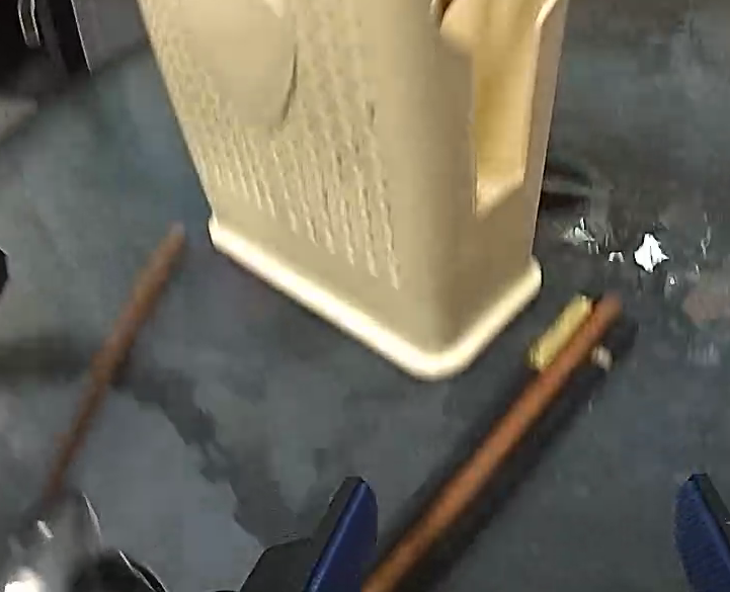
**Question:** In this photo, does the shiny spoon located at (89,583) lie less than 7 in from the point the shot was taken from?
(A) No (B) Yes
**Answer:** (B) Yes

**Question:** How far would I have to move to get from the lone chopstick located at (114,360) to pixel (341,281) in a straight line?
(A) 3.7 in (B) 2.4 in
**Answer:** (A) 3.7 in

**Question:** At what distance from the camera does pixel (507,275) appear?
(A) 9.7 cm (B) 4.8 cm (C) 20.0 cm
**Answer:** (C) 20.0 cm

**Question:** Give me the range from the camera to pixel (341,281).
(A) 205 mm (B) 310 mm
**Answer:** (A) 205 mm

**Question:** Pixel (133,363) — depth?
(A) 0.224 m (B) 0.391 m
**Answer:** (A) 0.224 m

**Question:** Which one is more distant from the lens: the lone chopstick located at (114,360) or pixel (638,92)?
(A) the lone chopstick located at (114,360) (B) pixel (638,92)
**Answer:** (B) pixel (638,92)

